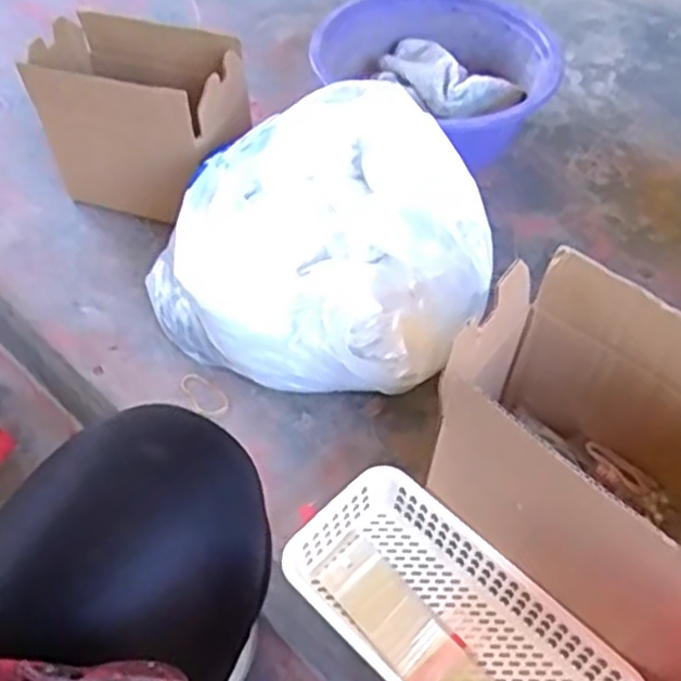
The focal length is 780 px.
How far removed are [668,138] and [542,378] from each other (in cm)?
49.8

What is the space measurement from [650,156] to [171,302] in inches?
24.26

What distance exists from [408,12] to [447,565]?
0.702 m

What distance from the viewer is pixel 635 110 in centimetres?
102.5

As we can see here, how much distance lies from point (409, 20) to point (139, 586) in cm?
83.2

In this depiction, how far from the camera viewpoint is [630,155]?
96.7 centimetres

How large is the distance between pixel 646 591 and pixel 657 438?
158 millimetres

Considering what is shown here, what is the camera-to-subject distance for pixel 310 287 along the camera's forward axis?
25.40 inches

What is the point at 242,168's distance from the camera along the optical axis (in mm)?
739

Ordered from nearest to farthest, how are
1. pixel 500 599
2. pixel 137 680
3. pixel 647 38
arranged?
pixel 137 680 < pixel 500 599 < pixel 647 38

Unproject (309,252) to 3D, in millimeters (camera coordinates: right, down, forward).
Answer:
(-28, -81, 709)

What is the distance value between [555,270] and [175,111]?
393 millimetres

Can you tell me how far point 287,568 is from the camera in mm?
599

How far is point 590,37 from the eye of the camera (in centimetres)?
112.7

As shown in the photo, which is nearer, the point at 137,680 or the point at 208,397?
the point at 137,680

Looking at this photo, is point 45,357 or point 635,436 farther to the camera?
point 45,357

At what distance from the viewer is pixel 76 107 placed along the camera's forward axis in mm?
775

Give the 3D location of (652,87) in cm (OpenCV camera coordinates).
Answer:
(42.2, -34.3, 105.6)

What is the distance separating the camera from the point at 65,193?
90.6 cm

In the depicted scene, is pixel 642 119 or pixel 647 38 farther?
pixel 647 38

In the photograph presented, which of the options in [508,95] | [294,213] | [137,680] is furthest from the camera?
[508,95]

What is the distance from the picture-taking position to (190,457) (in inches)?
16.34

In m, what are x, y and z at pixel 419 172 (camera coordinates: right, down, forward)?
(0.075, -0.160, 0.744)
